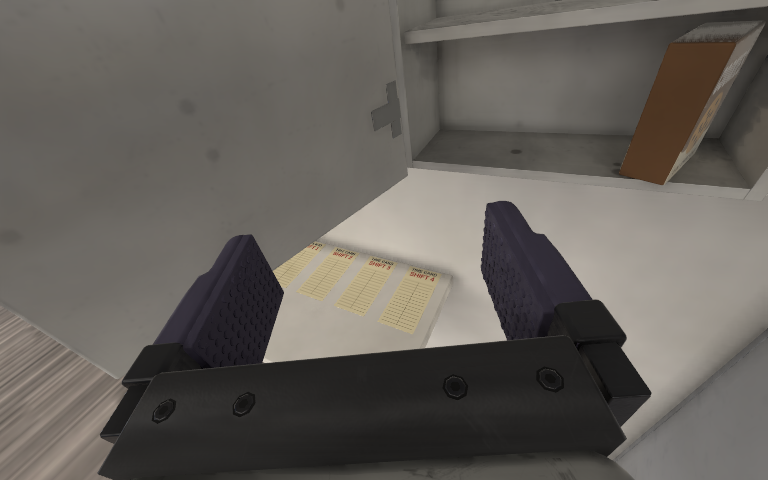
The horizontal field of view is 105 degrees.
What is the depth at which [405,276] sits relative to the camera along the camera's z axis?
742 mm

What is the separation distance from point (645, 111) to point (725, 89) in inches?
2.79

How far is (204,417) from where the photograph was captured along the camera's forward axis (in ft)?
0.198

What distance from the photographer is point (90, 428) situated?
1498mm

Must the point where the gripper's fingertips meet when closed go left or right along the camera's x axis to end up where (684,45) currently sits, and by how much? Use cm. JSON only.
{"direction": "right", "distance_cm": 24.3}

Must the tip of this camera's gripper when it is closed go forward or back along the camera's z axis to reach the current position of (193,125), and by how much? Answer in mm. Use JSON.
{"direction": "forward", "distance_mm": 75}

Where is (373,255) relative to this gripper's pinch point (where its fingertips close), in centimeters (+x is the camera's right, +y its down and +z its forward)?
(-2.4, 3.7, 69.1)

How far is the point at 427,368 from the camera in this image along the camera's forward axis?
0.061 m

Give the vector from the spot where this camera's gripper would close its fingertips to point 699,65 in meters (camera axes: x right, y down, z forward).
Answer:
(0.254, -0.144, 0.104)

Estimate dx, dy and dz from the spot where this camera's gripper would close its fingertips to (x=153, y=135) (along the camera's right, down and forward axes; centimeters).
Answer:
(-14.5, -7.3, 6.1)

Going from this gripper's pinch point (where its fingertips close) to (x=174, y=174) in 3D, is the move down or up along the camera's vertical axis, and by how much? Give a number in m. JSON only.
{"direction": "up", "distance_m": 0.052}

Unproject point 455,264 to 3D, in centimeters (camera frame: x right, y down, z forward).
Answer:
(16.8, 5.8, 70.0)

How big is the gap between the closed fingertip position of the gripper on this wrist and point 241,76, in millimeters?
182

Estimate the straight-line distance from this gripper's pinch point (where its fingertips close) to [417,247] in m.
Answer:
0.599

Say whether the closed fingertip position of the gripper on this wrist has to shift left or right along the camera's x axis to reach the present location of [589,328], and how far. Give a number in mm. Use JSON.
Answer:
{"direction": "right", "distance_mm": 52}

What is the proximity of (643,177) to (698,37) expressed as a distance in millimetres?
118

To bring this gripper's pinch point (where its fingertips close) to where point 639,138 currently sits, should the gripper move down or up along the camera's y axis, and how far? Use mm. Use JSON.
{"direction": "up", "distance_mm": 104}

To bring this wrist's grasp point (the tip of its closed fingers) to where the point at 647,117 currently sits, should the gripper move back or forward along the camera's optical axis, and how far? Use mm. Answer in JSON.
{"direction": "forward", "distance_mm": 144}

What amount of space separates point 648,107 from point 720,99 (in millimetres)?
72

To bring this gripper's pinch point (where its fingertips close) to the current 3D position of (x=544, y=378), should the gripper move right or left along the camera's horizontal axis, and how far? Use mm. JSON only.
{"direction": "right", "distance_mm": 35}
